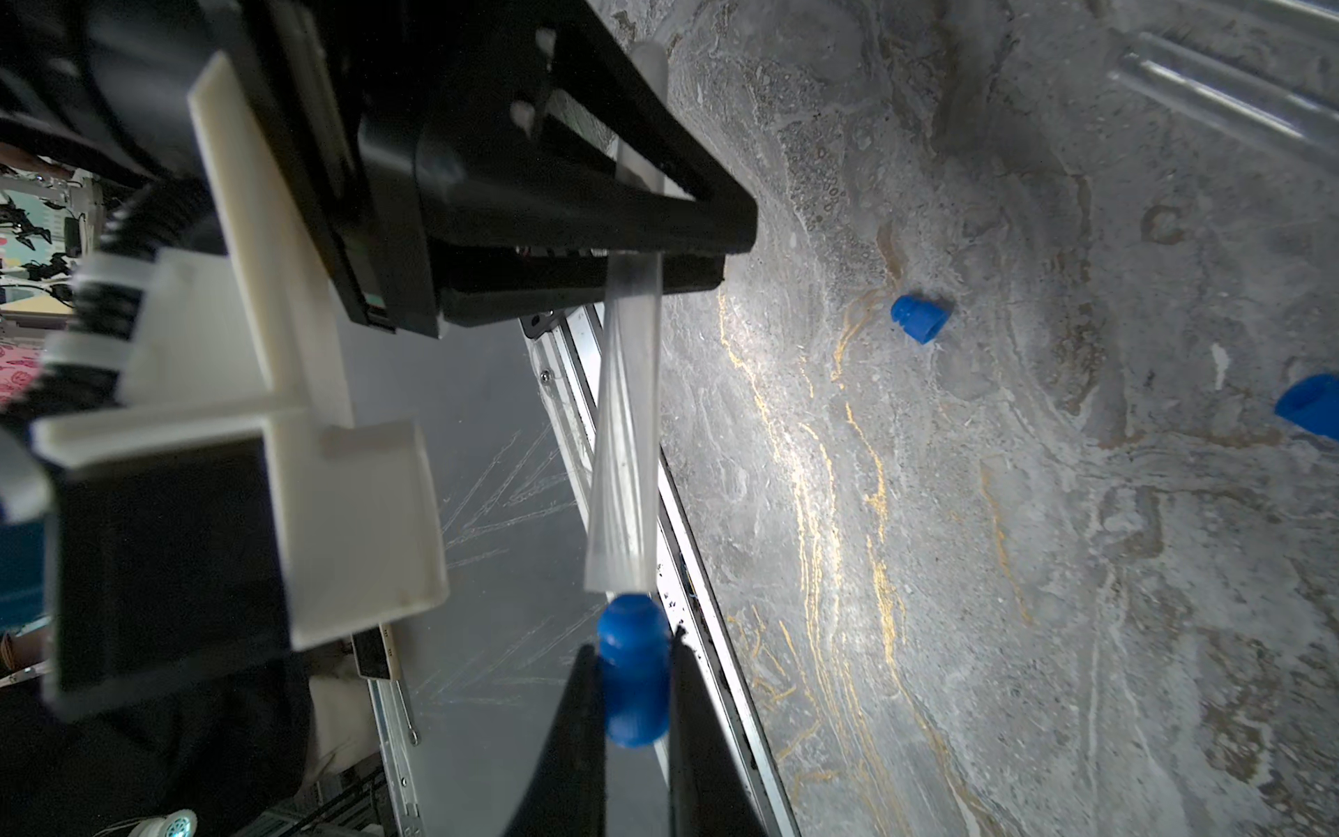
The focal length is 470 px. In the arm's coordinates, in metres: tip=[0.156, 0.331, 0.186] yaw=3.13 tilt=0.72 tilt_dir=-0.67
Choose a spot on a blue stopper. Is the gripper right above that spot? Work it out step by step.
Blue stopper: at (634, 626)
Where the gripper would land: (849, 501)
Error right in the picture ≈ 0.002 m
Error up in the picture ≈ 0.014 m (as if seen from straight overhead; perspective puts the point's pixel below the landing spot)
Picture right, in the arm's axes = (cos(yaw), sin(yaw)) = (cos(3.13), sin(3.13)) = (-1.000, 0.012)
Picture up, in the arm's axes = (-sin(yaw), cos(yaw)) = (-0.012, -1.000)
Move = error right * picture right + error up * picture up = 0.002 * (-1.000, 0.012) + 0.014 * (-0.012, -1.000) = (-0.002, -0.014) m
Goal = tip + move = (0.156, 0.331) + (-0.002, -0.014) = (0.154, 0.317) m
Length of the move = sqrt((-0.002)^2 + (-0.014)^2) = 0.014 m
Lined up (within 0.02 m)? 0.014 < 0.02, so yes
